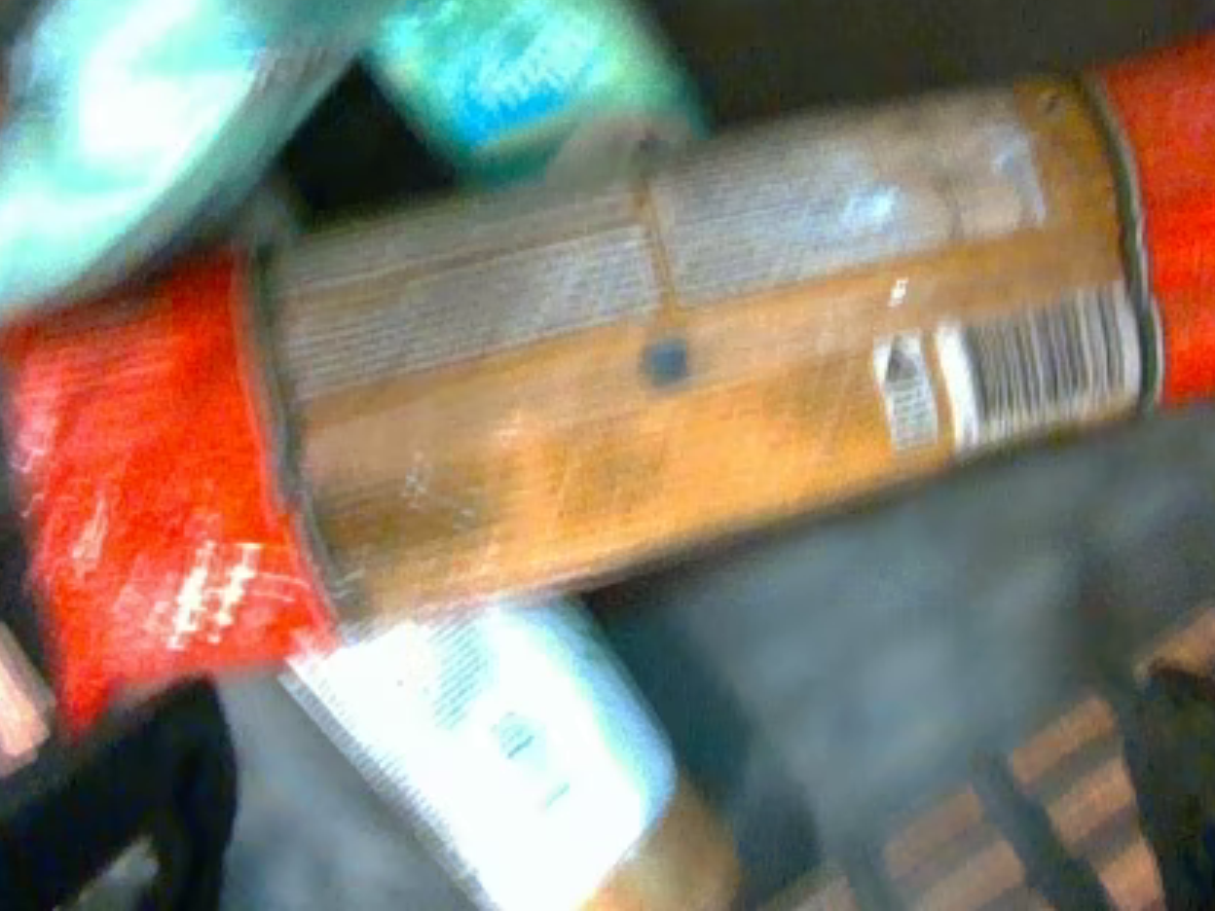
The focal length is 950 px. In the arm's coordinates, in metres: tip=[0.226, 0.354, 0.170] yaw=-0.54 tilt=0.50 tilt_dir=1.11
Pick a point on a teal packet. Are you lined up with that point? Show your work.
Teal packet: at (521, 59)
Spot straight below the gripper: (710, 546)
Offset right in the picture: about -0.039 m
Offset up in the picture: about 0.106 m
Picture right, in the arm's axes = (cos(yaw), sin(yaw)) = (cos(-0.54), sin(-0.54)) = (0.858, -0.514)
Picture up, in the arm's axes = (-sin(yaw), cos(yaw)) = (0.514, 0.858)
Move = offset right * picture right + offset up * picture up = -0.039 * (0.858, -0.514) + 0.106 * (0.514, 0.858) = (0.021, 0.111) m
Goal = tip + move = (0.226, 0.354) + (0.021, 0.111) = (0.247, 0.465) m
Length of the move = sqrt(0.021^2 + 0.111^2) = 0.113 m
Lined up (within 0.02 m)? 0.113 >= 0.02, so no
